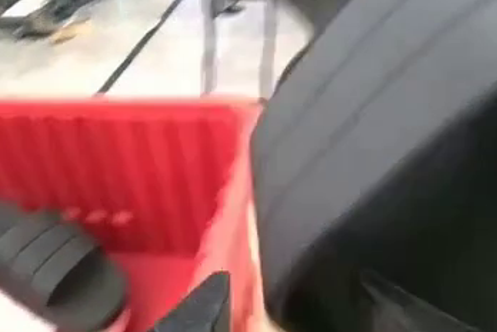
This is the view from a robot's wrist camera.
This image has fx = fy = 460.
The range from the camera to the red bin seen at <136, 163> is 47 cm.
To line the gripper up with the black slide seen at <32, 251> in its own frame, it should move 21 cm to the left and 13 cm down.
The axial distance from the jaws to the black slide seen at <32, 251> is 29 cm.
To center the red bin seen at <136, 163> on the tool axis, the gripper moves 13 cm to the left and 7 cm down.
